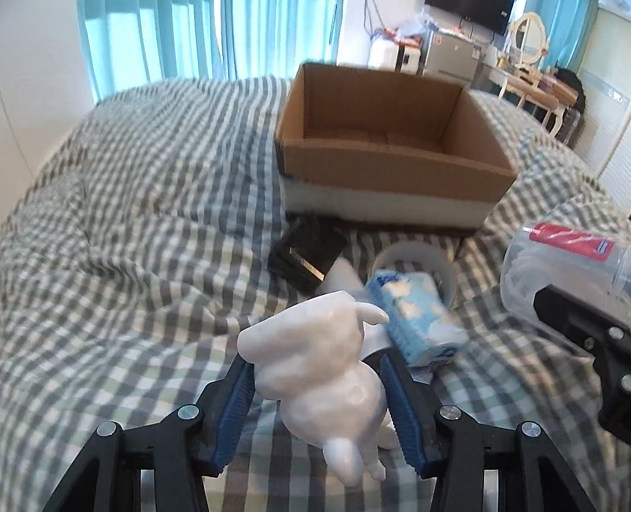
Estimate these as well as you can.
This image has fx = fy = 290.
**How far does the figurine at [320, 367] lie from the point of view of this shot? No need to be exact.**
Maybe 9 centimetres.

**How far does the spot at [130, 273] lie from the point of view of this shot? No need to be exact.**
Maybe 21 centimetres.

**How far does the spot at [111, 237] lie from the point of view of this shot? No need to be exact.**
Maybe 25 centimetres.

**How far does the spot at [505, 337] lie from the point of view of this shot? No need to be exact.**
Maybe 17 centimetres.

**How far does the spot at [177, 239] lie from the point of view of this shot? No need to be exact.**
Maybe 25 centimetres.

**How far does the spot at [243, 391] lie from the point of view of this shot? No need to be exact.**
Maybe 9 centimetres.

